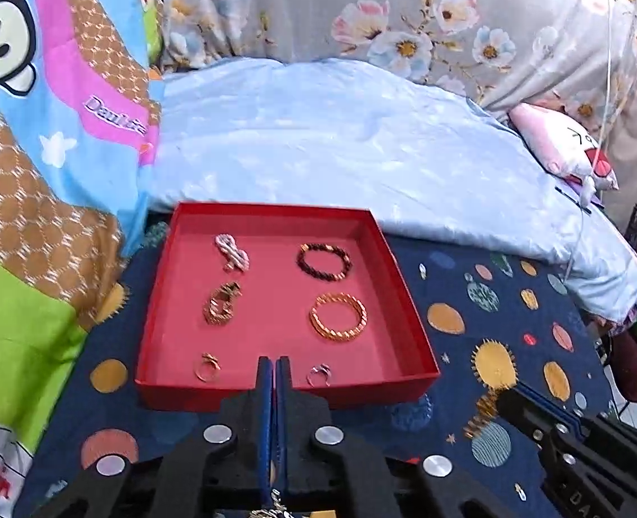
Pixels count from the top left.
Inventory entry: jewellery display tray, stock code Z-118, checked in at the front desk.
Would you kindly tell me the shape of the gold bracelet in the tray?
A round ring
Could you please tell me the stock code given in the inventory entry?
Z-118
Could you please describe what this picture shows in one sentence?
A black gripper is in front of a red tray holding several pieces of jewellery, set on a patterned dark blue cloth with a pale blue sheet and floral fabric behind it.
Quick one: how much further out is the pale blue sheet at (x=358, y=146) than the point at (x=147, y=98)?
It's 0.116 meters deeper.
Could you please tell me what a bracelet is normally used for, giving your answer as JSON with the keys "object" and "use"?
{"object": "bracelet", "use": "worn around the wrist as jewellery"}
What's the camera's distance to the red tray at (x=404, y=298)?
Maybe 0.341 meters.
